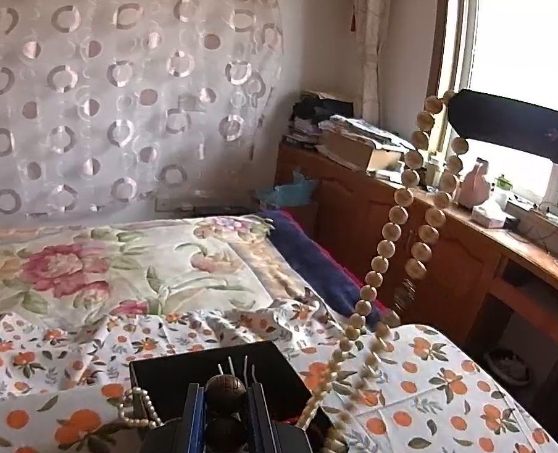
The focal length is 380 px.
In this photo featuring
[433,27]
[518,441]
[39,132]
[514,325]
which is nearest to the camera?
[518,441]

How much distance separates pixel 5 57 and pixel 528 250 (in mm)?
2411

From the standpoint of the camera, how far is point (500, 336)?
150.6cm

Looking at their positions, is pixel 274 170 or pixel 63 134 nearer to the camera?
pixel 63 134

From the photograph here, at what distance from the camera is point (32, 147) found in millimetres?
1613

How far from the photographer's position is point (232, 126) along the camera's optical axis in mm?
2145

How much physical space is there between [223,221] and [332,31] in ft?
5.194

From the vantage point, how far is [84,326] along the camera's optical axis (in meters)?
0.741

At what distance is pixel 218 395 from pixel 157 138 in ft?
6.699

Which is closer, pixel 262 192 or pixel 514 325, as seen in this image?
pixel 514 325

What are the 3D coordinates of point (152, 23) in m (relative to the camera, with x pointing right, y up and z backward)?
(-0.603, 1.098, -1.711)

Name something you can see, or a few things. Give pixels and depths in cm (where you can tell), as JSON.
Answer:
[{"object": "floral bedspread", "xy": [79, 276], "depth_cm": 93.8}, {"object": "pearl strand", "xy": [137, 406]}, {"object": "wooden cabinet", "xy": [443, 245]}, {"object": "necklace", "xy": [397, 227]}, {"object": "orange-print cloth", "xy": [462, 437], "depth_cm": 31.7}, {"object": "black jewelry box", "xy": [276, 375], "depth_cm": 30.8}]

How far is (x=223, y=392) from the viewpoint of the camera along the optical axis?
0.357 feet

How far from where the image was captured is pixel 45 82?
1543 millimetres

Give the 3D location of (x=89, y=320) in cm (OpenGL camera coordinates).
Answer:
(-43.5, -20.7, -77.8)

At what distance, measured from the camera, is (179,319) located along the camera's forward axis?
848 millimetres

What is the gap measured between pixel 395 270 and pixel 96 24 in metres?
1.861

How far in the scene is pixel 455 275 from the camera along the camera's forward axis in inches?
54.45
